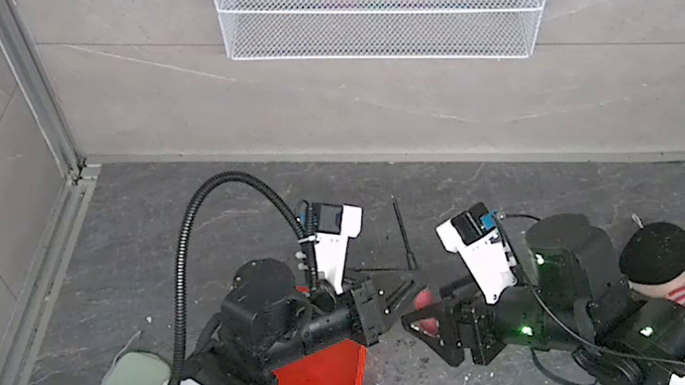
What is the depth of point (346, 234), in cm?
70.4
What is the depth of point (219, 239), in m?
1.13
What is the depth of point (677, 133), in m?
1.25
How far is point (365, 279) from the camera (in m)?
0.69
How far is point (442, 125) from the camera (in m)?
1.21
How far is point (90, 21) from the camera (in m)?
1.07
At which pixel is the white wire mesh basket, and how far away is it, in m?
(478, 1), 0.908 m
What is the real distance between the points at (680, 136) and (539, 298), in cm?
76.5
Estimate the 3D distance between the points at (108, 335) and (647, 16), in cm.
94.4
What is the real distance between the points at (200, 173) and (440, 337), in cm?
68.3
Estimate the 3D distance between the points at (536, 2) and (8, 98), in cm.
81.1
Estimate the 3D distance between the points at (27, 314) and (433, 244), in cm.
65.4
